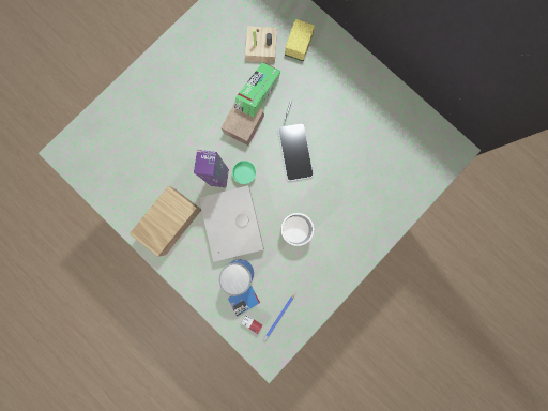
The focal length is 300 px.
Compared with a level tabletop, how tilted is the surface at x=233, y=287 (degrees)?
about 1 degree
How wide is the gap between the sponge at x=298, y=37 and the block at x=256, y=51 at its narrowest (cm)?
about 2.6 centimeters
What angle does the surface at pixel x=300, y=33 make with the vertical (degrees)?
about 90 degrees
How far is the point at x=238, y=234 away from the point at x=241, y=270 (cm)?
about 11.0 centimeters
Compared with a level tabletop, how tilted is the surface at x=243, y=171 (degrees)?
about 1 degree
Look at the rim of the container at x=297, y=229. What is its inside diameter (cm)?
about 7.3 centimeters
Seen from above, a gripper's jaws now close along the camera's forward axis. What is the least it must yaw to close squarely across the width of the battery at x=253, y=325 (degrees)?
about 32 degrees
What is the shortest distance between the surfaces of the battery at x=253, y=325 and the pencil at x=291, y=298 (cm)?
about 2.1 centimeters
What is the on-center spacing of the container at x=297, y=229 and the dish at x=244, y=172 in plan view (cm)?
about 20.3 centimeters
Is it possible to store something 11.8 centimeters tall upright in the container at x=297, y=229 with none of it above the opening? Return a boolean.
false
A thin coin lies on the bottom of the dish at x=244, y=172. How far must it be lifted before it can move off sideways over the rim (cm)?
about 2.1 centimeters
